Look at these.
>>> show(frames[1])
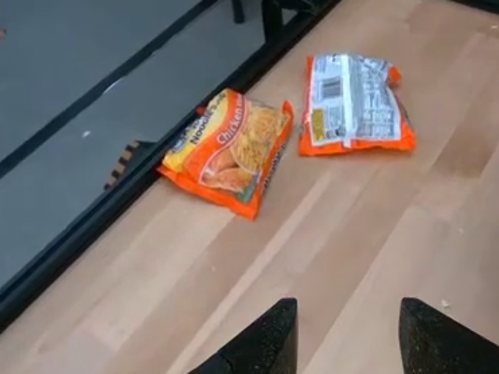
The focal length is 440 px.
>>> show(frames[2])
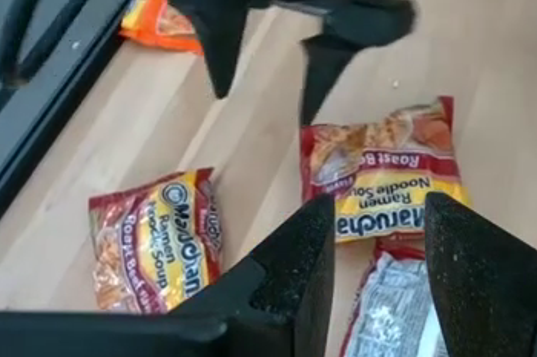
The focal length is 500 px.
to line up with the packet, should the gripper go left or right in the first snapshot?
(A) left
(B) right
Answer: (B)
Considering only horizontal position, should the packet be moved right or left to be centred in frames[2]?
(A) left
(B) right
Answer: (B)
